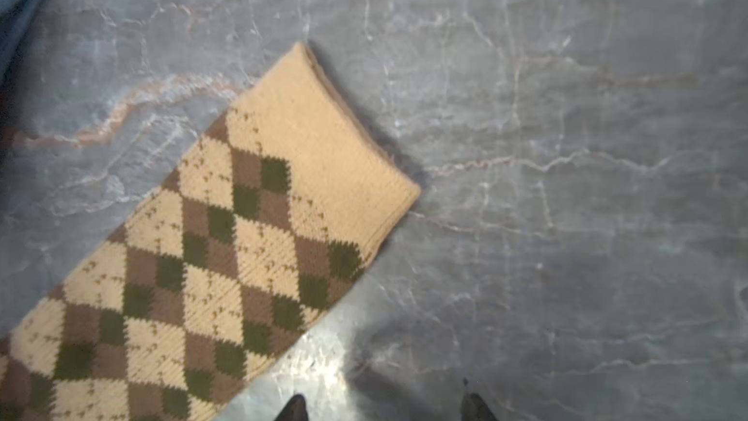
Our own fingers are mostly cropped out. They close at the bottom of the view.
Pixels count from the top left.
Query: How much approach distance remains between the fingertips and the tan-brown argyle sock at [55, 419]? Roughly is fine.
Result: The axial distance from the jaws to the tan-brown argyle sock at [55, 419] is 2 centimetres.
